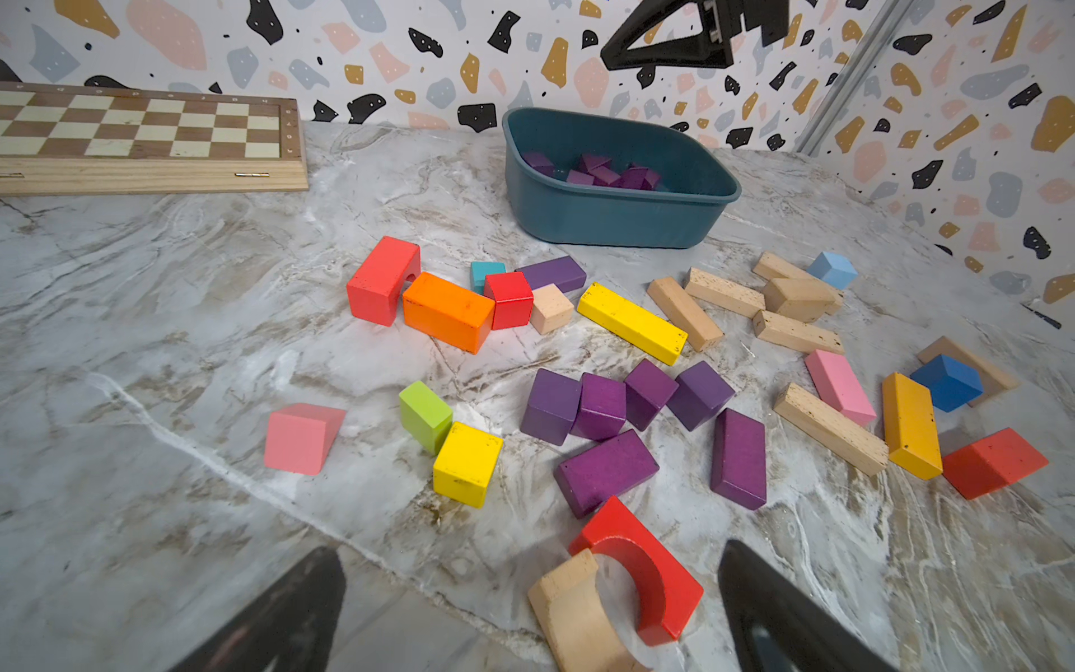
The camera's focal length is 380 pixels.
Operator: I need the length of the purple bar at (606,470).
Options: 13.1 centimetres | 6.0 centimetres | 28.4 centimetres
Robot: 6.0 centimetres
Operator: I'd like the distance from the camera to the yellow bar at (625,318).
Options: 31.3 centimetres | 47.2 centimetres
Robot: 31.3 centimetres
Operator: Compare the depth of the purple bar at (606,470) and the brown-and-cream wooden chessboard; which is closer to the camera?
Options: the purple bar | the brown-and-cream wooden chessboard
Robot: the purple bar
